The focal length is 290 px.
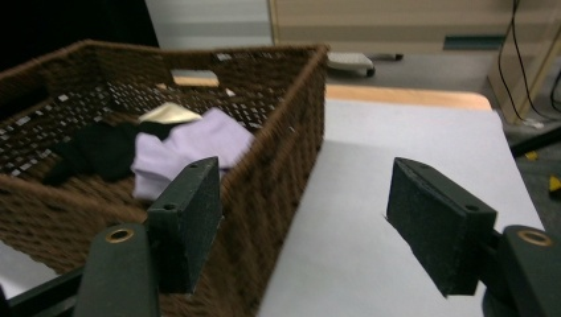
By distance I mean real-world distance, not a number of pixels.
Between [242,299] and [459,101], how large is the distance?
0.43 metres

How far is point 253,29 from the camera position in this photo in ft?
4.83

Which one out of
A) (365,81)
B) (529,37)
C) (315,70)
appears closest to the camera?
(315,70)

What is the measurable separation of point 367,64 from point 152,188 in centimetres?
181.2

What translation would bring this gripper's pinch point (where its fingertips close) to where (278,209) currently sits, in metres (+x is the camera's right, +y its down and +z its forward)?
(-0.010, 0.034, 0.117)

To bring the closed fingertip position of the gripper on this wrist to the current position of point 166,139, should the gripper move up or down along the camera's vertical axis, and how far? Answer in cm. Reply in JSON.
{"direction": "up", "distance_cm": 3.1}

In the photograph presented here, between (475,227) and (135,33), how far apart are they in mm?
1701

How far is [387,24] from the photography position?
1.30 m

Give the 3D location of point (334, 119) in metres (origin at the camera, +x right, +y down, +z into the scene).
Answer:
(0.076, -0.054, 0.405)

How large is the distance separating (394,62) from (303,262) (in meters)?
2.10

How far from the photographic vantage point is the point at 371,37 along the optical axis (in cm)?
135.9

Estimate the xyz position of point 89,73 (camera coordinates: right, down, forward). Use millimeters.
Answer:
(-296, -132, 444)

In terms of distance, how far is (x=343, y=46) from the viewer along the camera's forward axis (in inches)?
56.11

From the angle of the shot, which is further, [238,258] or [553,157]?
[553,157]

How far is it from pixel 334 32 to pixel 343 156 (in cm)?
123.9

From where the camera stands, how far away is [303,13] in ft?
4.54

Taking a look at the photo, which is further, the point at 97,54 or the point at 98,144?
the point at 97,54

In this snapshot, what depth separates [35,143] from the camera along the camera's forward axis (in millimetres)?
391

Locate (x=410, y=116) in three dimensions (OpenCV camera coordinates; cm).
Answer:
(17.7, -5.6, 38.9)

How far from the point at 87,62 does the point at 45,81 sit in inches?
2.69

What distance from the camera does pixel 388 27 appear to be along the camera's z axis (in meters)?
1.30

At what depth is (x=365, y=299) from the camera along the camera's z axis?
0.684 ft

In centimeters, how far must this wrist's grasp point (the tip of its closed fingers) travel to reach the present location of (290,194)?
14.9

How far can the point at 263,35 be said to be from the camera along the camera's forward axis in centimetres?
147.4

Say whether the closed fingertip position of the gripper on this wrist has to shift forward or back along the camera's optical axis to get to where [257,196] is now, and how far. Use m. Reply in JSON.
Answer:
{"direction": "forward", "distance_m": 0.071}

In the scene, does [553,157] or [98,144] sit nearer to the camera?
[98,144]

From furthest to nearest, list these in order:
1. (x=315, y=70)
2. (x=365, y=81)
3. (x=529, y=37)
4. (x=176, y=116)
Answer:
(x=365, y=81), (x=529, y=37), (x=176, y=116), (x=315, y=70)
